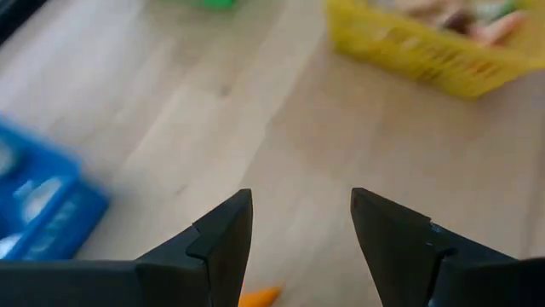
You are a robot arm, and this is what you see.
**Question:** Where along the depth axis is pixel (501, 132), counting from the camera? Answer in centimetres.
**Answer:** 20

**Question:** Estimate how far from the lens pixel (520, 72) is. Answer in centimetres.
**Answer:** 16

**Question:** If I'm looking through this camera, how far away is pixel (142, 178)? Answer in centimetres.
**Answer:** 21

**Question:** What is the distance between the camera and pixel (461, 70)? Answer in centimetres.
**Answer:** 19

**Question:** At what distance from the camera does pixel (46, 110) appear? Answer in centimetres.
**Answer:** 25

